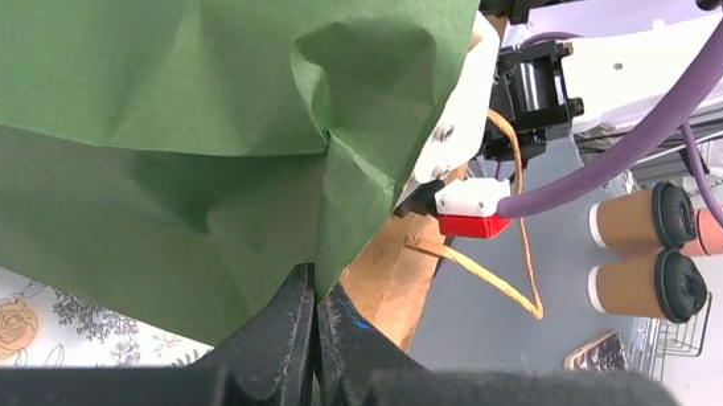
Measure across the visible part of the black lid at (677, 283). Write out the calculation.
Physical size ≈ 8.0 cm
Edges: (663, 250), (692, 314)
Size in the image = √((692 - 663)² + (314 - 250)²) = 70 px
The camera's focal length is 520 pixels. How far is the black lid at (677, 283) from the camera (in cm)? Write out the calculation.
Depth = focal length × physical size / size in the image = 520 × 8.0 / 70 = 59.4 cm
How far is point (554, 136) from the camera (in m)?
0.426
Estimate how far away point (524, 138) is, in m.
0.416
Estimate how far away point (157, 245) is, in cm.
15.7
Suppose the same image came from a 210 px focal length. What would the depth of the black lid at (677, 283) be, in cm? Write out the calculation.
Depth = focal length × physical size / size in the image = 210 × 8.0 / 70 = 24.0 cm
